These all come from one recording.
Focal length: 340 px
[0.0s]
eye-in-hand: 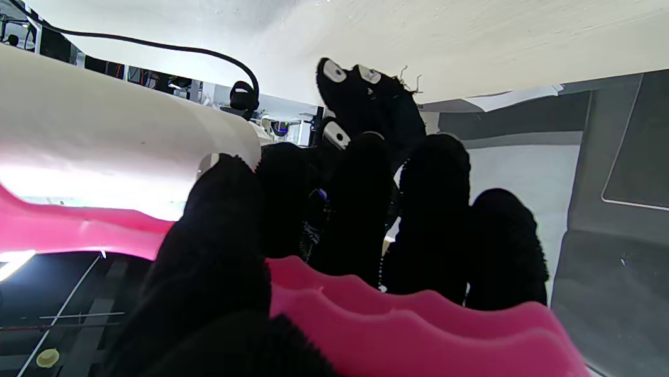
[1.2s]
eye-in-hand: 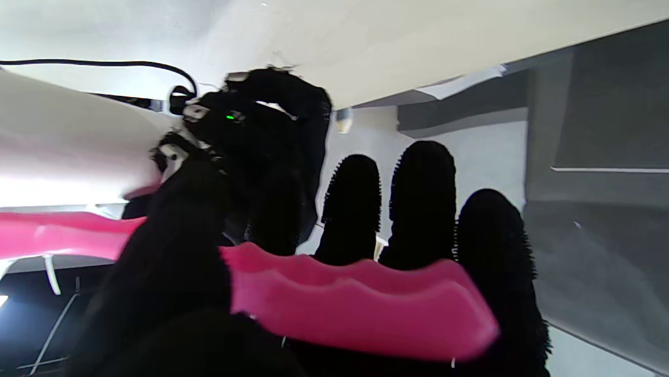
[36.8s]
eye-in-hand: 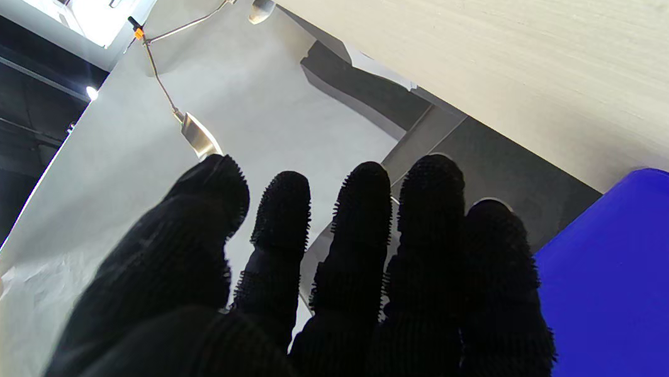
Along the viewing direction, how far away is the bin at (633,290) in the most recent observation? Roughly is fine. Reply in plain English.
The depth at the bin at (633,290) in the most recent observation is 231 mm.
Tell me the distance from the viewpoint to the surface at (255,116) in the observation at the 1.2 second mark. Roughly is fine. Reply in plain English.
Measured from the camera, the surface at (255,116) in the observation at the 1.2 second mark is 173 mm away.
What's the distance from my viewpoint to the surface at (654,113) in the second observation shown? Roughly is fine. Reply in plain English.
Measured from the camera, the surface at (654,113) in the second observation shown is 414 mm away.
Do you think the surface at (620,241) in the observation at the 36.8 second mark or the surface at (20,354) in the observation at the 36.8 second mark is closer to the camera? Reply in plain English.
Of the surface at (620,241) in the observation at the 36.8 second mark and the surface at (20,354) in the observation at the 36.8 second mark, nearest the camera position is the surface at (620,241) in the observation at the 36.8 second mark.
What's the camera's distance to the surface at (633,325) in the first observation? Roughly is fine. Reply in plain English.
The photo places the surface at (633,325) in the first observation at a depth of 424 mm.
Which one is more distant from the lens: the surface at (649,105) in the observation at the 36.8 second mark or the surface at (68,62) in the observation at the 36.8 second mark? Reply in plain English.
Between the surface at (649,105) in the observation at the 36.8 second mark and the surface at (68,62) in the observation at the 36.8 second mark, the greater distance from the camera belongs to the surface at (68,62) in the observation at the 36.8 second mark.
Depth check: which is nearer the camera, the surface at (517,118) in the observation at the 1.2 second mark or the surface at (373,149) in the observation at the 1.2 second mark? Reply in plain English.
From the camera's viewpoint, the closer of the surface at (517,118) in the observation at the 1.2 second mark and the surface at (373,149) in the observation at the 1.2 second mark is the surface at (517,118) in the observation at the 1.2 second mark.
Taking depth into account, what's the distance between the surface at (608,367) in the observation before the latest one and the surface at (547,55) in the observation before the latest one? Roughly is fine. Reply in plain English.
The actual distance between the surface at (608,367) in the observation before the latest one and the surface at (547,55) in the observation before the latest one is close to 435 mm.
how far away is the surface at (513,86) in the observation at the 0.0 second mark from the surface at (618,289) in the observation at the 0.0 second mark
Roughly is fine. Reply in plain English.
The Euclidean distance from the surface at (618,289) in the observation at the 0.0 second mark to the surface at (513,86) in the observation at the 0.0 second mark measures 300 mm.
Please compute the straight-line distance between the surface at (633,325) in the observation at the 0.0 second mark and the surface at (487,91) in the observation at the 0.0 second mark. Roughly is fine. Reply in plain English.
The Euclidean distance from the surface at (633,325) in the observation at the 0.0 second mark to the surface at (487,91) in the observation at the 0.0 second mark measures 364 mm.
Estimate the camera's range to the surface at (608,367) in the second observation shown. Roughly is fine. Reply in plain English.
The surface at (608,367) in the second observation shown lies at roughly 430 mm from the camera.
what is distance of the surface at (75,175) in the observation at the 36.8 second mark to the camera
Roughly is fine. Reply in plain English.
The depth of the surface at (75,175) in the observation at the 36.8 second mark is 964 mm.
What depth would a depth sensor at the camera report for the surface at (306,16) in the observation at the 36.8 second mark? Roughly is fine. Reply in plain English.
Looking through the camera, the surface at (306,16) in the observation at the 36.8 second mark is about 625 mm away.
